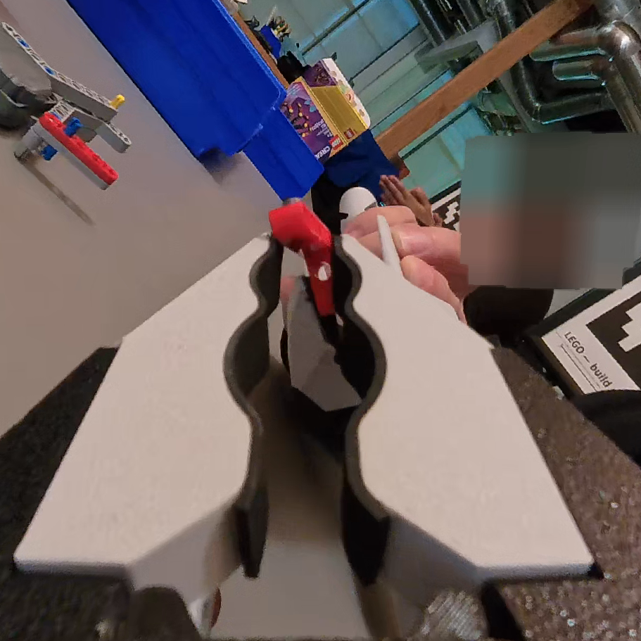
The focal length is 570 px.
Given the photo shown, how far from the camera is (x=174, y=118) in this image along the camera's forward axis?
0.519 m

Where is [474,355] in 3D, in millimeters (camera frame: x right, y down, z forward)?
(26, 6, 96)

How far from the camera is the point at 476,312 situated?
0.951ft

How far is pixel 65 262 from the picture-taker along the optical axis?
0.229m

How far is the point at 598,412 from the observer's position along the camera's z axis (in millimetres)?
461

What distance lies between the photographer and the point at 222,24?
480mm

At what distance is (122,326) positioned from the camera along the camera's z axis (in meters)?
0.239

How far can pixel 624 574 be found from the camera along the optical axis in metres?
0.065

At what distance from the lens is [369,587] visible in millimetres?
293

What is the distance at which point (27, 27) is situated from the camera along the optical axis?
1.178ft
